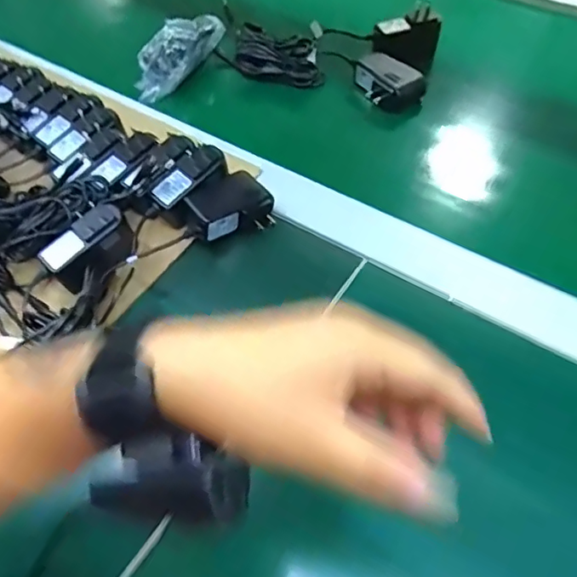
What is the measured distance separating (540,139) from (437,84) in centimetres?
36.1

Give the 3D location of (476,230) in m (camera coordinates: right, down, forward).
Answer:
(0.458, -0.142, 1.346)

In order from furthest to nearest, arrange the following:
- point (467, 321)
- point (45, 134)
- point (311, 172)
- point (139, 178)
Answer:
point (311, 172) > point (467, 321) > point (45, 134) > point (139, 178)

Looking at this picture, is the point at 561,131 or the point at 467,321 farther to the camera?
the point at 561,131

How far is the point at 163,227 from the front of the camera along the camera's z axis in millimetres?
497

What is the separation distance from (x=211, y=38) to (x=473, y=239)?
904 millimetres

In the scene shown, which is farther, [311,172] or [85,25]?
[85,25]

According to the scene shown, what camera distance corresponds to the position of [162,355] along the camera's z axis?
0.217 meters

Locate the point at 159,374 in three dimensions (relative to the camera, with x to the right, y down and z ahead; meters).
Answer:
(-0.050, 0.033, 0.213)

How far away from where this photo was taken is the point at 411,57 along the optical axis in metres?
0.606

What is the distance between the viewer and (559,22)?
1257mm

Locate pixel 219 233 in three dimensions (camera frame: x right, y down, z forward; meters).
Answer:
(-0.057, -0.046, 0.461)

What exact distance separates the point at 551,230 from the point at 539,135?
9.87 inches

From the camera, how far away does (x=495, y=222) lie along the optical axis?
53.71 inches

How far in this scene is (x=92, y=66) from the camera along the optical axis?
199.3cm

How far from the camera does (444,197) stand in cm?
134.5

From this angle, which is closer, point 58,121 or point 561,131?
point 58,121

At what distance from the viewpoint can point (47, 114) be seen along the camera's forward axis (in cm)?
53.0

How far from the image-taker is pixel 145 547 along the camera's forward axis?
0.346 meters

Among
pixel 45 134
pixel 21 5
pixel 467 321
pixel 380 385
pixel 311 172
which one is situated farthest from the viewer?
pixel 21 5

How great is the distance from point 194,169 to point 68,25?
1.742m

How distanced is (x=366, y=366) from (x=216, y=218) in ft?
0.853

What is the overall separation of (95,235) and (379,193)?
973 millimetres
